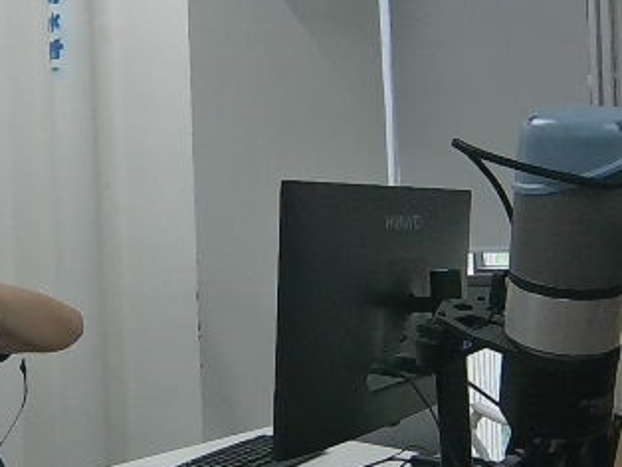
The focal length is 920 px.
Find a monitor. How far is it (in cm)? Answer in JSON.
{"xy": [363, 248], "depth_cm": 114.1}
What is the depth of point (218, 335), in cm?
252.4
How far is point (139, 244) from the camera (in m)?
2.61
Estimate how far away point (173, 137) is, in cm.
251.8
